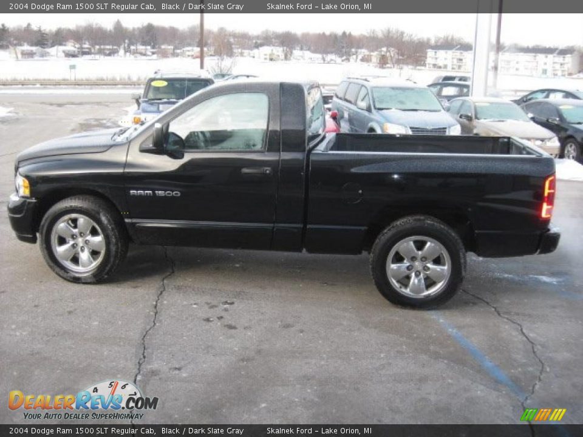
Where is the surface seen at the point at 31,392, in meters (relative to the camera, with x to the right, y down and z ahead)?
(-1.58, 1.06, 3.99)

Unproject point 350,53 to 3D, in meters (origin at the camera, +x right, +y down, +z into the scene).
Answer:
(6.17, -17.35, 69.00)

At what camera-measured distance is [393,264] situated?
5445 mm

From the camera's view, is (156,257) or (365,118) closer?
(156,257)

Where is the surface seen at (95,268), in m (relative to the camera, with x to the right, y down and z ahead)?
(-1.73, 0.44, 5.77)

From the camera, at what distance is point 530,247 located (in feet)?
17.9

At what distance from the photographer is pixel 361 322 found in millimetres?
5203

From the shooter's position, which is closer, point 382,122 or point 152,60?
point 382,122

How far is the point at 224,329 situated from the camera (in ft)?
16.4

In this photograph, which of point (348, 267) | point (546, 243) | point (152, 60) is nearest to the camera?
point (546, 243)

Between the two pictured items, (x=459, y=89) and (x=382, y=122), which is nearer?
(x=382, y=122)

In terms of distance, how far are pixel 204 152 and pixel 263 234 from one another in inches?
34.2

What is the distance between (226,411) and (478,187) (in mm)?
2802

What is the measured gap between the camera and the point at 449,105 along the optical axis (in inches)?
655

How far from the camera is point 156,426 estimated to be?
12.1ft

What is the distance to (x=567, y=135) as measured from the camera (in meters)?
14.6

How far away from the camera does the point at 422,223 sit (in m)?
5.38

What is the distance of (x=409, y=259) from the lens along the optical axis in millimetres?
5438

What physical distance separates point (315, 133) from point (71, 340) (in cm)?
279

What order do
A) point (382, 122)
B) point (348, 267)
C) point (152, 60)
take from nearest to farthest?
point (348, 267)
point (382, 122)
point (152, 60)

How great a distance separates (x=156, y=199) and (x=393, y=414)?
285cm

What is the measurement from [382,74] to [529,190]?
1589 inches

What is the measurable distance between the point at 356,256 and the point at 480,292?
1458 mm
